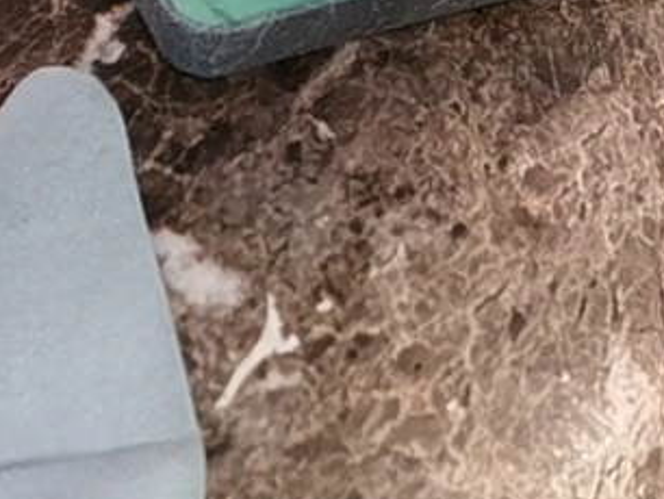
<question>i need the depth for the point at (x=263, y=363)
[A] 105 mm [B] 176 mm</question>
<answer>A</answer>
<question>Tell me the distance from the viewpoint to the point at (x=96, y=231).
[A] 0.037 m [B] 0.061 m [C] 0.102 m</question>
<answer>C</answer>
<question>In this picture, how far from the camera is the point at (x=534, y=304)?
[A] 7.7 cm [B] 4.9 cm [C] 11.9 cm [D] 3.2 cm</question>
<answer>C</answer>
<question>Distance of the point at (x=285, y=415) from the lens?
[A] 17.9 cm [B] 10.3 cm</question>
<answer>B</answer>
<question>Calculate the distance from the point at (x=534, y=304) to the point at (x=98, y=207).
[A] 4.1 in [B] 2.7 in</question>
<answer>B</answer>
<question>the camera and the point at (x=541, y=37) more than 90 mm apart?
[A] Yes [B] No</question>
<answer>A</answer>
